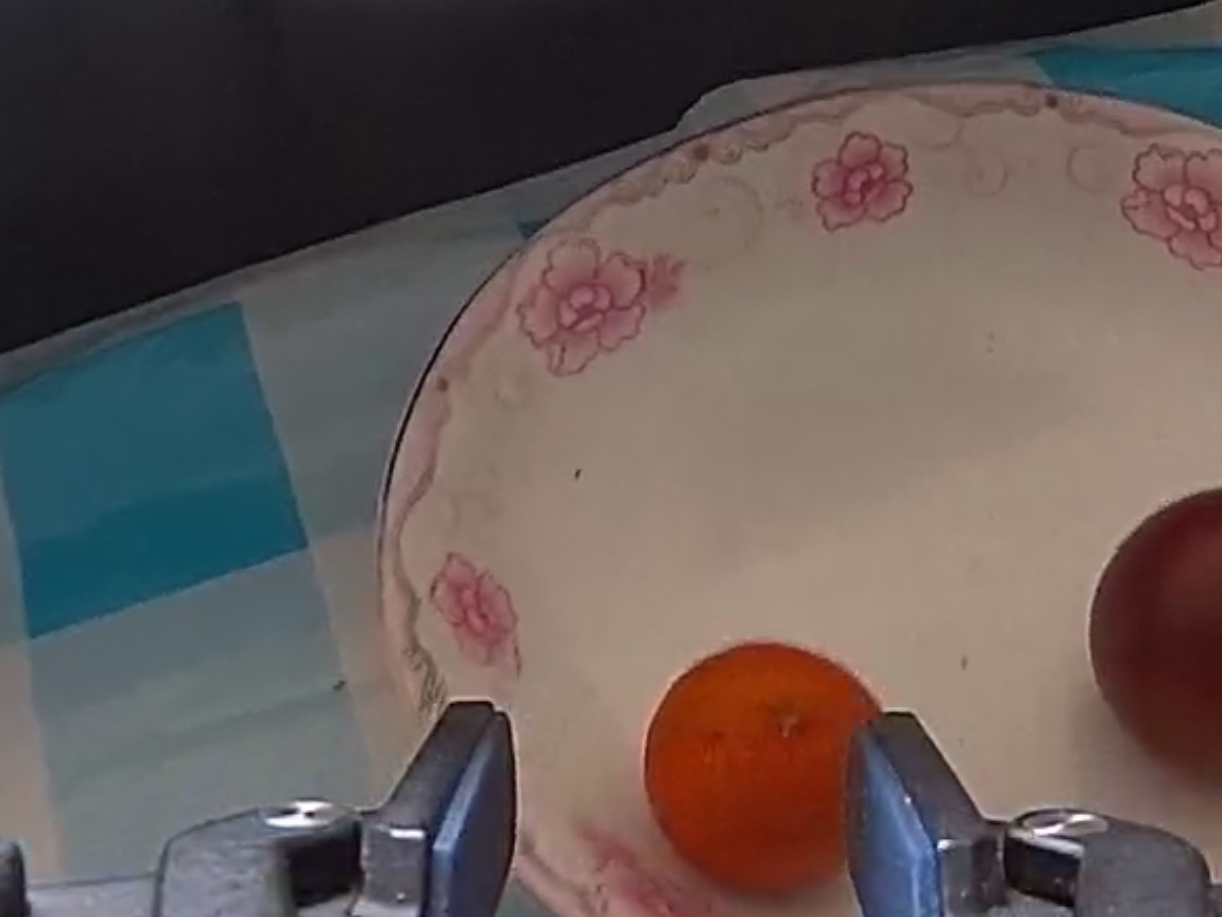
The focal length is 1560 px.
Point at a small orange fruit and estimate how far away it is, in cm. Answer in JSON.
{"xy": [758, 763], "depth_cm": 20.3}
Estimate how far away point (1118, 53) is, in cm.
31.5
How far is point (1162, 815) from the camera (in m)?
0.217
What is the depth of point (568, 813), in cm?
21.3
